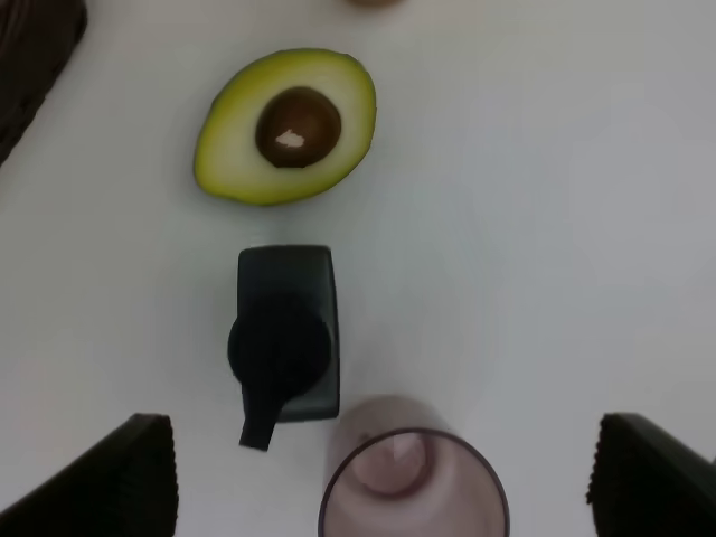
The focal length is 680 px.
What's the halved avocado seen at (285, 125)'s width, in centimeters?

I'd say 7.5 cm.

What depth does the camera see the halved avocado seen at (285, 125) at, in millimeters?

290 mm.

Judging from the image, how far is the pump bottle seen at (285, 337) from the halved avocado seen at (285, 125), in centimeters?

About 12.1 cm apart.

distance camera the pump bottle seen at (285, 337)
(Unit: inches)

Estimated at 7.9 in.

